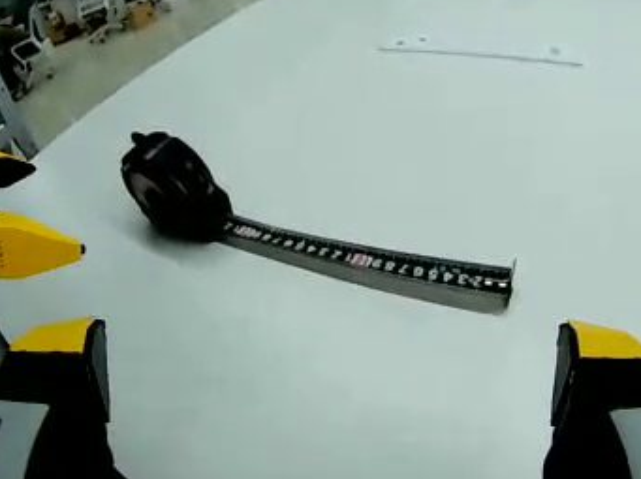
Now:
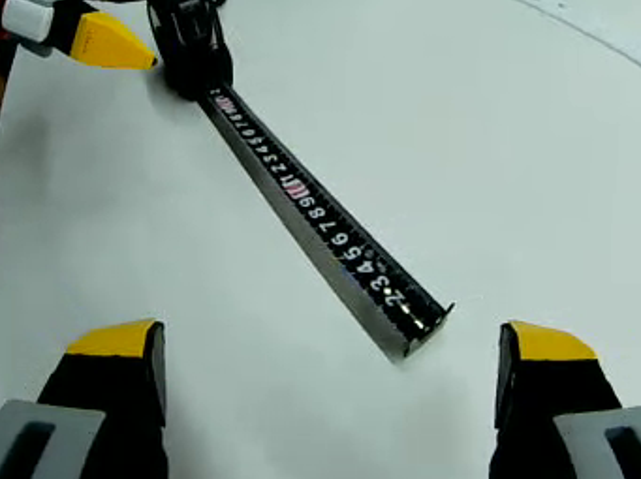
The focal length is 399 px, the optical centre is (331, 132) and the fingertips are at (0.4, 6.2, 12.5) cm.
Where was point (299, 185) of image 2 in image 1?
[361, 256]
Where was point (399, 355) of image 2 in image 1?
[500, 309]
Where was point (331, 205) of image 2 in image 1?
[395, 256]
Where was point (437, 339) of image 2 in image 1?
[512, 289]
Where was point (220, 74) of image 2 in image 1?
[222, 210]
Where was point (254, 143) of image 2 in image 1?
[300, 248]
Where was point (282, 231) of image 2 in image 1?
[369, 291]
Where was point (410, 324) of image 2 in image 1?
[498, 287]
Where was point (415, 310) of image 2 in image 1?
[496, 278]
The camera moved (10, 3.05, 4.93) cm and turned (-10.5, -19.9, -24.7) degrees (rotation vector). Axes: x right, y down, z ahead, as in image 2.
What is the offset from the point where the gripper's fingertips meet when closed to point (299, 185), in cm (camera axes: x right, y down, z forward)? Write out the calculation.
Same point in image 1: (361, 256)
Lens distortion: small
Without the rotation = (361, 256) rotated by (10.5, 19.9, 24.7) degrees = (459, 218)
Shift in x = 459 − 299 = 160 px
Pixels from centre = 459 − 331 = 128 px
Depth = (focal length × move right − pixels from centre × move ahead) / shift = (399 × 10 − 128 × 4.93) / 160 = (3990 − 631.04) / 160 = 3358.96 / 160 = 21.0 cm
Right of the camera = (x − centre x) × depth / focal length = (299 − 331) × 21.0 / 399 = -1.7 cm
Down from the camera = (y − centre y) × depth / focal length = (185 − 132) × 21.0 / 399 = 2.8 cm
From the fingertips = (right, down, depth) − fingertips = (-1.7, 2.8, 21.0) − (0.4, 6.2, 12.5) = (-2.1, -3.4, 8.5) cm
Between the fingers? no
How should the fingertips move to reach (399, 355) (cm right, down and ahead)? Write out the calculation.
Same point in image 1: (500, 309)
Lens distortion: noticeable, but triangulation still works here
Without the rotation = (500, 309) rotated by (10.5, 19.9, 24.7) degrees = (576, 343)
Shift in x = 576 − 399 = 177 px
Pixels from centre = 576 − 331 = 245 px
Depth = (focal length × move right − pixels from centre × move ahead) / shift = (399 × 10 − 245 × 4.93) / 177 = (3990 − 1207.85) / 177 = 2782.15 / 177 = 15.7 cm
Right of the camera ≈ 3.0 cm
Down from the camera ≈ 10.0 cm
From the fingertips = (right, down, depth) − fingertips = (3.0, 10.0, 15.7) − (0.4, 6.2, 12.5) = (2.6, 3.8, 3.2) cm
Between the fingers? no
